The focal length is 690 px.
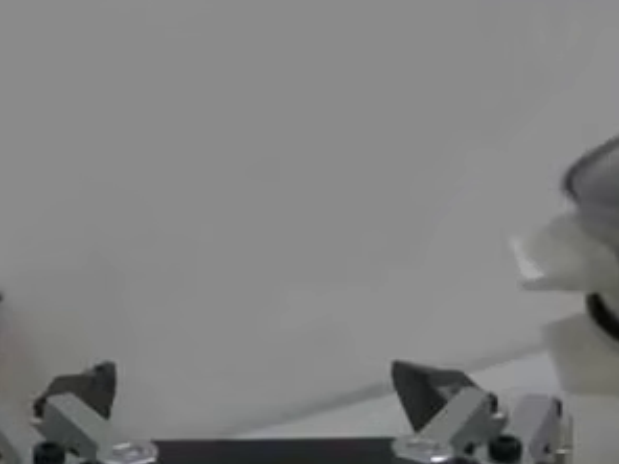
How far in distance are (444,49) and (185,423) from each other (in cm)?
46.1

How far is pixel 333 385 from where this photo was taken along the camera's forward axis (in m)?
0.729

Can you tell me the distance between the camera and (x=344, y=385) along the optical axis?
0.729m

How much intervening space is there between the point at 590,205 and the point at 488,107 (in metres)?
0.331

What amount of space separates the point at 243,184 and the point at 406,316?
0.211m

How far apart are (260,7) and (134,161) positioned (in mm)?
193

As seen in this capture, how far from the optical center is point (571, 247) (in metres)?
0.373

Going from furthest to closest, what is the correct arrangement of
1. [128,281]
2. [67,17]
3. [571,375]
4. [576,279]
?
[128,281] > [67,17] > [571,375] > [576,279]

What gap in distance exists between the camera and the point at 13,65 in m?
0.651

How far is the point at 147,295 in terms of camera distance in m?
0.703

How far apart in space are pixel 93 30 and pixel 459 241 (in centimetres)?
41.3

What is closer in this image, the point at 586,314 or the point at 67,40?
the point at 586,314

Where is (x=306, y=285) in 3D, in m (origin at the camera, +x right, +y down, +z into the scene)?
(-0.006, 0.053, 0.705)

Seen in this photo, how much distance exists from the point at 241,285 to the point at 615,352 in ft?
1.307

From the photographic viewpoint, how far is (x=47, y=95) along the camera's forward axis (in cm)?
65.7

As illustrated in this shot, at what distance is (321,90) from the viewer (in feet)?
2.186

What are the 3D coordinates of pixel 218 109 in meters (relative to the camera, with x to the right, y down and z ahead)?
(-0.091, -0.119, 0.667)

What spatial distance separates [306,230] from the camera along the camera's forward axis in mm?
694

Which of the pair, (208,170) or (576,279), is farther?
(208,170)

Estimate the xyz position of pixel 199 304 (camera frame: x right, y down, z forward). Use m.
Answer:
(-0.115, 0.074, 0.706)

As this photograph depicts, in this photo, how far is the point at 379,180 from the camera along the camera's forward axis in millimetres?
686

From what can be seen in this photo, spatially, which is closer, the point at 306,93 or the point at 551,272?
the point at 551,272

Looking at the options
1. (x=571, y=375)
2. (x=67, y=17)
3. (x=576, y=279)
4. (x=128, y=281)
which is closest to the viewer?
(x=576, y=279)
